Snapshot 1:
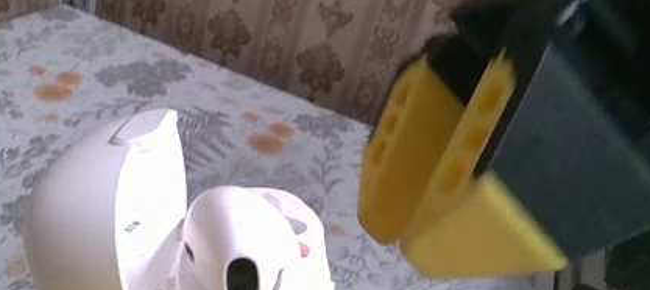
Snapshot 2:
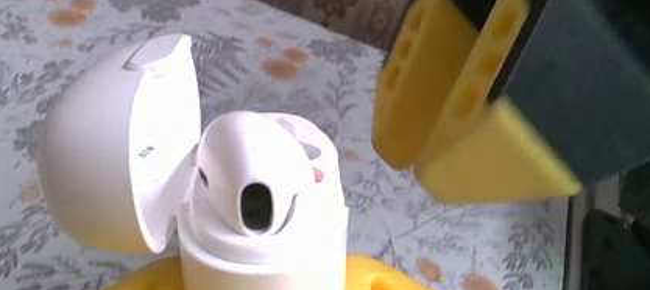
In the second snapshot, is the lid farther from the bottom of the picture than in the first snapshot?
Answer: yes
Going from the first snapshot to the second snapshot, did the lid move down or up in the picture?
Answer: up
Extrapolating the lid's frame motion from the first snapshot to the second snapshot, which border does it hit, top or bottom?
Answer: top
